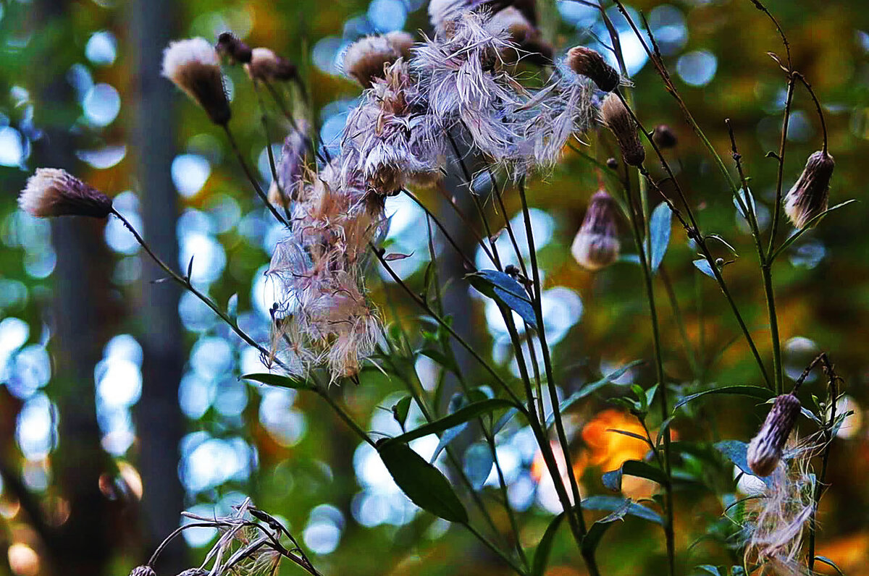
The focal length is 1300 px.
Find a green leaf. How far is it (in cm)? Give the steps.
Position in the image: (453, 419)
Edges: (386, 443), (509, 401)
Size in the image = √((509 − 386)² + (443 − 401)²) = 130 px
Real size ≈ 2.6 cm
Distance from the camera = focal length × real size ÷ size in the image = 1300 × 2.6 ÷ 130 = 26.0 cm
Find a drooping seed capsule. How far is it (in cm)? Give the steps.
Position in the image: (61, 196)
Edges: (22, 190), (111, 205)
Size in the image = √((111 − 22)² + (205 − 190)²) = 90 px
Real size ≈ 2.1 cm
Distance from the camera = focal length × real size ÷ size in the image = 1300 × 2.1 ÷ 90 = 30.3 cm
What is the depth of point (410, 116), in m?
0.267
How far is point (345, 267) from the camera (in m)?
0.271
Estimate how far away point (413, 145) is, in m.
0.264
